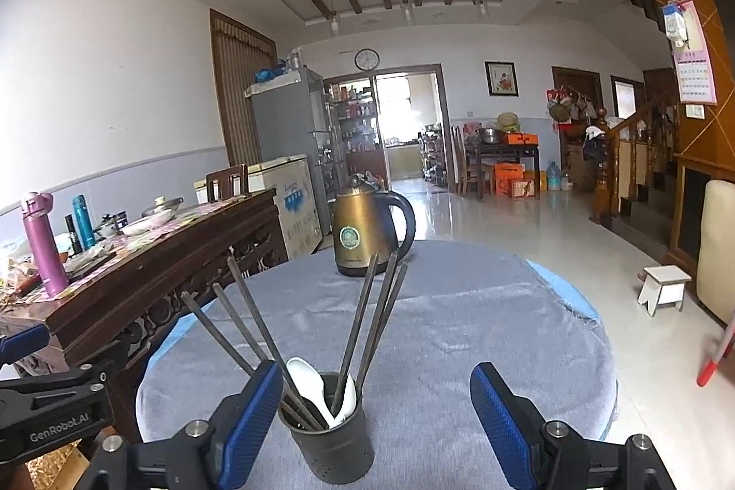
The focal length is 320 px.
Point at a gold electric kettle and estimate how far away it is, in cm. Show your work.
Pixel: (363, 224)
Edge pixels: (333, 228), (414, 219)
Size in the image = sqrt((414 - 333)^2 + (228 - 219)^2) = 81 px
Actual size: about 19.5 cm
Distance = focal length * actual size / size in the image = 320 * 19.5 / 81 = 77.0 cm
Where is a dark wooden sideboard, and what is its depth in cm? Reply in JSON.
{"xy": [133, 301], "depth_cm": 51.9}
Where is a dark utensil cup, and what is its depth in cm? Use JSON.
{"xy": [337, 455], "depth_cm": 26.3}
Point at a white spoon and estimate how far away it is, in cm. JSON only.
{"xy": [303, 373], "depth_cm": 29.7}
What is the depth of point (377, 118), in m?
4.406
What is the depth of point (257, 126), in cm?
289.1
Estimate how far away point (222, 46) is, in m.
2.177
